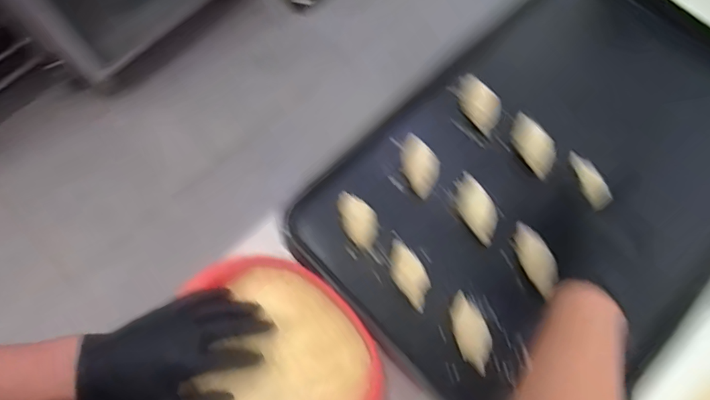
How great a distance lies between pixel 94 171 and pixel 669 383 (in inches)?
71.10

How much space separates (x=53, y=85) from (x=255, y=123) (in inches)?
28.83

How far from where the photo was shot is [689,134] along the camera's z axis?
0.586 m

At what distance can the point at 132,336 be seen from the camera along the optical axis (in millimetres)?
430

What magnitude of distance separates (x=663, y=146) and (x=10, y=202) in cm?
194.0

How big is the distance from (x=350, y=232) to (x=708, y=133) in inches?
18.56

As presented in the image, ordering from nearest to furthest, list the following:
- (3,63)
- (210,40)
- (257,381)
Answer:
1. (257,381)
2. (3,63)
3. (210,40)

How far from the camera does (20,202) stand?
1653 mm

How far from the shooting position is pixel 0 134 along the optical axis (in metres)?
1.623

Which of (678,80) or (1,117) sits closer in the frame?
(678,80)

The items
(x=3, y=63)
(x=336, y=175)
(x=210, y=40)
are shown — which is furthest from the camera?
(x=210, y=40)

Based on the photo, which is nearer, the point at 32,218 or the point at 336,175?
the point at 336,175

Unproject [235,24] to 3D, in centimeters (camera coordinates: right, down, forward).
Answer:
(-48.4, -71.2, 185.9)

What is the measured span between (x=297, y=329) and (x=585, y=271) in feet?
1.007

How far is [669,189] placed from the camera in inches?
23.09

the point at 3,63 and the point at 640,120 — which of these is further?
the point at 3,63

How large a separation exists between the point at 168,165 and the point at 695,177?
1617 mm

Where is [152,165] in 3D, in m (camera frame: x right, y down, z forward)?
(-0.759, -0.128, 1.716)

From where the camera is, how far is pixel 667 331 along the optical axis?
0.486 m

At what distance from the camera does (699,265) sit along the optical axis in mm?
533

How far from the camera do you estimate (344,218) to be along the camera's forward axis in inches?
21.03

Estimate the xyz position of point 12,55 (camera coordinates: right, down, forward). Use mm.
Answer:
(-1171, -495, 1572)

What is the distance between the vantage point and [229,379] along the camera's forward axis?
46.4 cm
